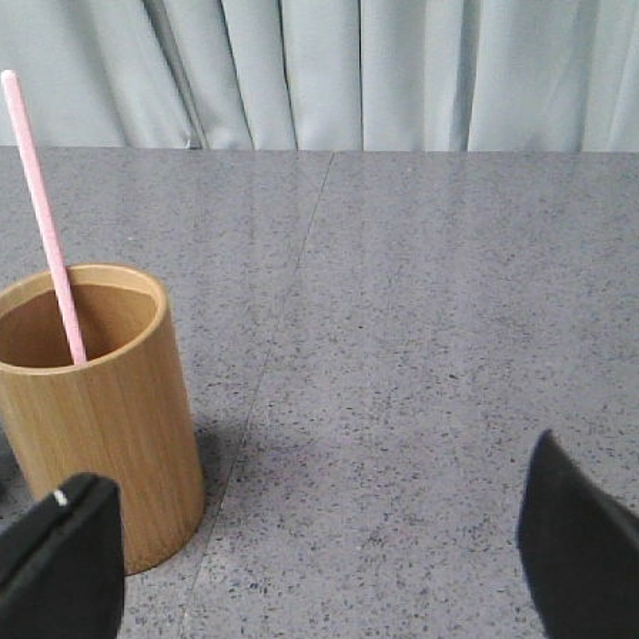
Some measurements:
| forward reach from fingertips to the pale pink chopstick | 23 centimetres |
| forward reach from fingertips to the bamboo cup | 16 centimetres |
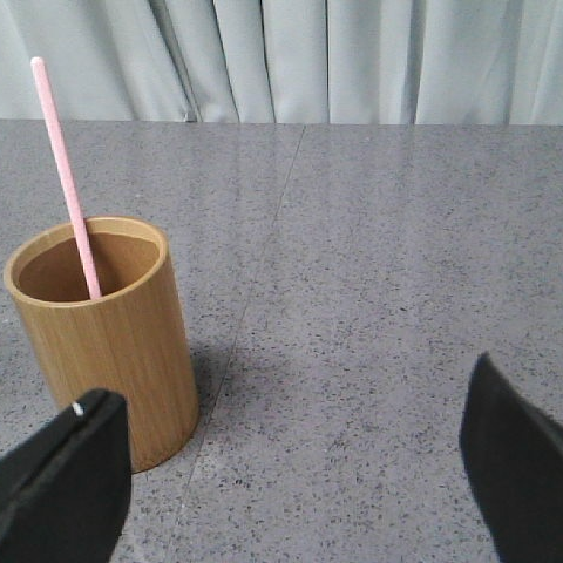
| forward reach from fingertips to the bamboo cup | 16 centimetres |
| forward reach from fingertips to the pale pink chopstick | 22 centimetres |
